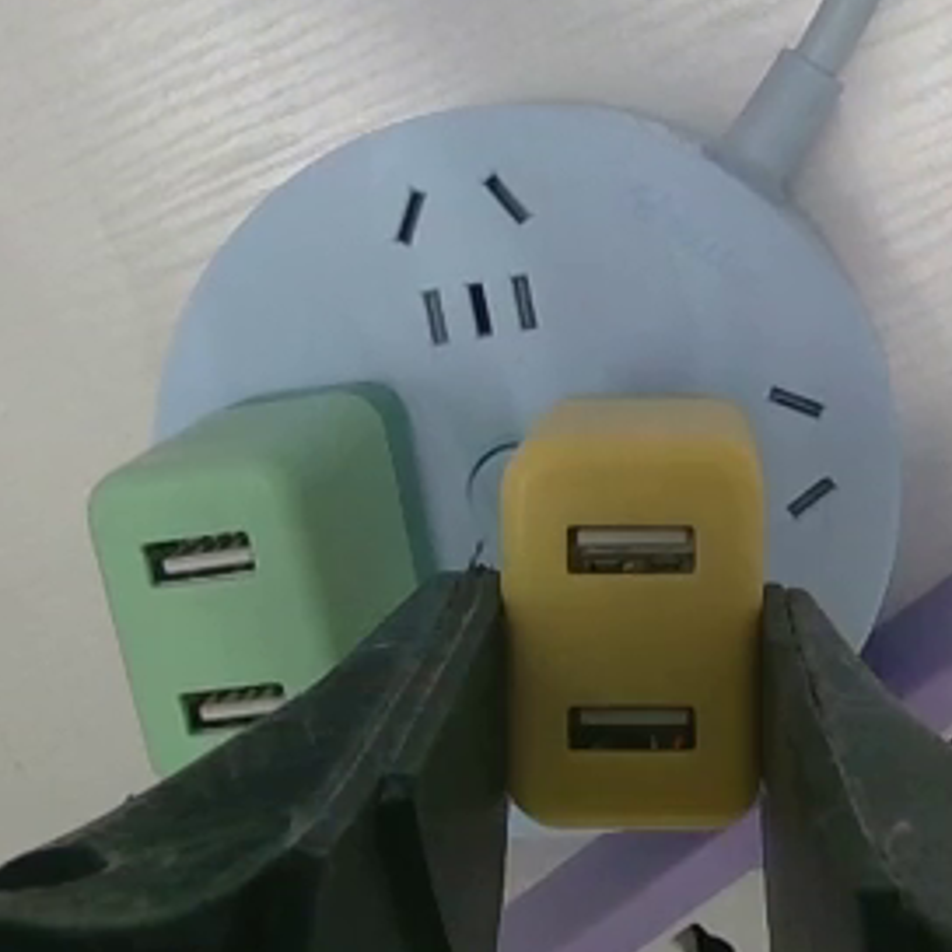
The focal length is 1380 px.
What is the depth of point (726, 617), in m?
0.140
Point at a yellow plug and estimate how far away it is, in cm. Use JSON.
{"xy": [631, 495], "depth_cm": 13.9}
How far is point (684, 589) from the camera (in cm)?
14.0
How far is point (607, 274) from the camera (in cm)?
18.6
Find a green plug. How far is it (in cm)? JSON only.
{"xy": [257, 544], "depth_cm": 15.2}
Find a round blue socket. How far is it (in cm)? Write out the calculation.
Pixel: (491, 264)
Endpoints: (203, 276), (891, 405)
Size in the image = sqrt((891 - 203)^2 + (405 - 276)^2) = 700 px
Physical size ≈ 9.8 cm
Distance from the camera = focal length * physical size / size in the image = 1380 * 9.8 / 700 = 19.3 cm
